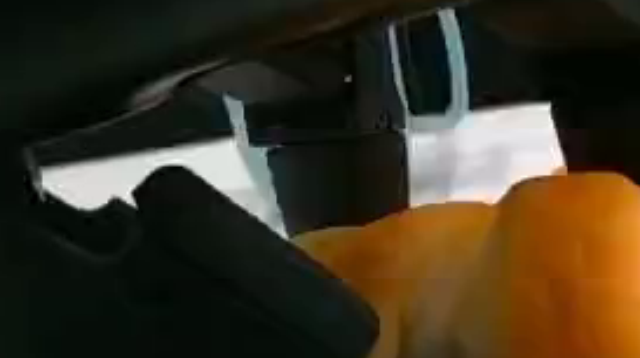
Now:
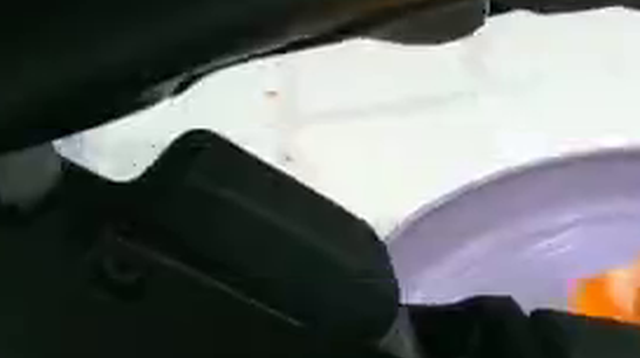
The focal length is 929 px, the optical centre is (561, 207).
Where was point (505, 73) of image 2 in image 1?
out of view
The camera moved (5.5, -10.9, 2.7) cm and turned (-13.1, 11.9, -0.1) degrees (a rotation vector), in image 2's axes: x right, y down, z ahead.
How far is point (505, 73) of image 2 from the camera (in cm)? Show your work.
Match in image 1: out of view, so can't triangulate
Depth ≈ 45.1 cm
